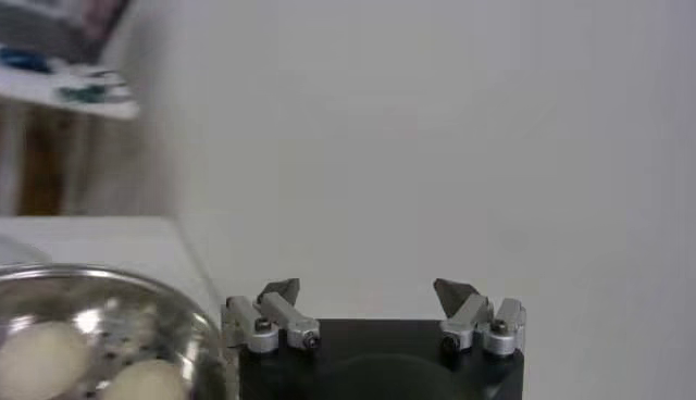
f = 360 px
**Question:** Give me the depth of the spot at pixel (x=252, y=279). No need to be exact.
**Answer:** Roughly 0.65 meters

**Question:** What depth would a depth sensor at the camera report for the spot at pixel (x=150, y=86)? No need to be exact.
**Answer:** Roughly 1.02 meters

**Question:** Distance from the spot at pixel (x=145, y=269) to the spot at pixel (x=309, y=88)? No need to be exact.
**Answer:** Roughly 0.49 meters

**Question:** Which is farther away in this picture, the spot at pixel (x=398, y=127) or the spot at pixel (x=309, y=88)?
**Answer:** The spot at pixel (x=309, y=88)

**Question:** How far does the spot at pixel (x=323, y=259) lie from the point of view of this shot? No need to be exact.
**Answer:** Roughly 0.52 meters

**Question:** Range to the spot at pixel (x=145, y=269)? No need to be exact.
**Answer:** Roughly 0.71 meters

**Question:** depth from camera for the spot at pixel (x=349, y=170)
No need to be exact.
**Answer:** Roughly 0.49 meters

